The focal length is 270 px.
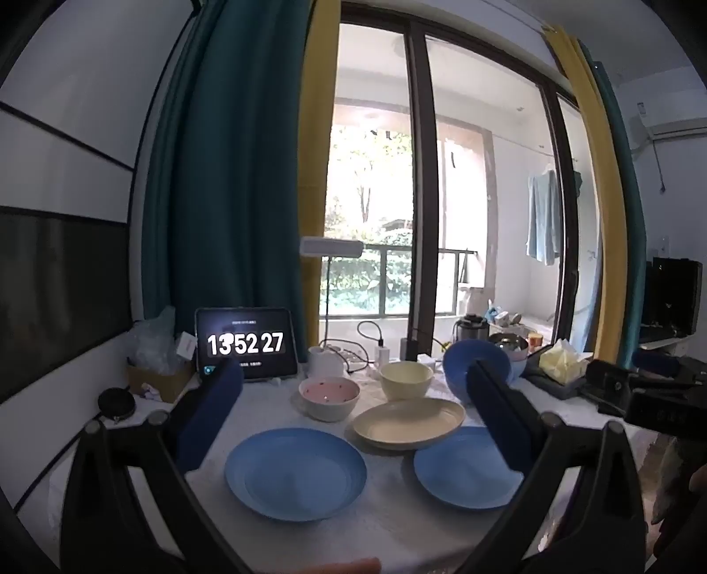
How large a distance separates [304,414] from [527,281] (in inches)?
109.48

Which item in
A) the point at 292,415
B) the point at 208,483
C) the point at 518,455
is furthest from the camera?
the point at 292,415

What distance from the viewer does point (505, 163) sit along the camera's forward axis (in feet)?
7.409

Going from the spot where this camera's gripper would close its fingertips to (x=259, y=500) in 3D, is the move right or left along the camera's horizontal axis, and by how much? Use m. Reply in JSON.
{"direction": "left", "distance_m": 0.115}

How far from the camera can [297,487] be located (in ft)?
0.917

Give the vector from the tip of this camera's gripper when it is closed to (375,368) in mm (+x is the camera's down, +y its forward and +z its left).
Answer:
(178, 537, -60)

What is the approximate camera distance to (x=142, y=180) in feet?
1.546

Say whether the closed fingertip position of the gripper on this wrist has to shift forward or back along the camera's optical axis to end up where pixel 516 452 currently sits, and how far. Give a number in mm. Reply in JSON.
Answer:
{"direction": "back", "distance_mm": 65}

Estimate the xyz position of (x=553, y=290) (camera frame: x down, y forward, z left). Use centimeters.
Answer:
(5.8, 208.3, -193.3)

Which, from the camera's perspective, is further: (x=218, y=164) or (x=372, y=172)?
(x=372, y=172)

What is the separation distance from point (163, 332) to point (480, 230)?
8.489ft

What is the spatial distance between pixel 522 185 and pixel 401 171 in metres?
1.344

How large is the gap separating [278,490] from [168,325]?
0.404 meters

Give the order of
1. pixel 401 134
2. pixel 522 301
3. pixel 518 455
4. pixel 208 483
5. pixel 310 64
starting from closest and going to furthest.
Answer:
pixel 518 455, pixel 208 483, pixel 310 64, pixel 401 134, pixel 522 301

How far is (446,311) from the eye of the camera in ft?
8.357

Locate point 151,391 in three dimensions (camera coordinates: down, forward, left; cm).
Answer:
(21.5, 40.2, 40.3)

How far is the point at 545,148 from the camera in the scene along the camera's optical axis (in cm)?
197.1

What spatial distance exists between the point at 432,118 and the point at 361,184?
1.433 meters

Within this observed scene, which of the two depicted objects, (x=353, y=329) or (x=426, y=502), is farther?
(x=353, y=329)

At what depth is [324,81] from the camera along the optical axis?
0.585 meters

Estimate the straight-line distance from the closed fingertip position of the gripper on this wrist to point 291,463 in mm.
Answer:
314

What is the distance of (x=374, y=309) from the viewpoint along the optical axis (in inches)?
93.46

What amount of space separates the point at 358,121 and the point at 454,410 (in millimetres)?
2345

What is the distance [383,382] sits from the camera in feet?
1.753

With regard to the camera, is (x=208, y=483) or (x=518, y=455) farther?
(x=208, y=483)

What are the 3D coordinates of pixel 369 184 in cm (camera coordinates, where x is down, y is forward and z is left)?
(-84.9, 219.2, -14.8)

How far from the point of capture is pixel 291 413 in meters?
0.473
